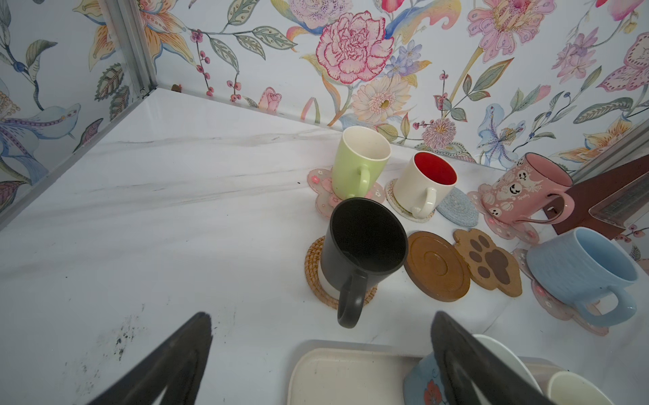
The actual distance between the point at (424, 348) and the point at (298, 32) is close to 556 mm.
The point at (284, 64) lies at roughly 508 mm from the camera.
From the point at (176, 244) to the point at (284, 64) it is 411 mm.
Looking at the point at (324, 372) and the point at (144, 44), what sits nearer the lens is the point at (324, 372).
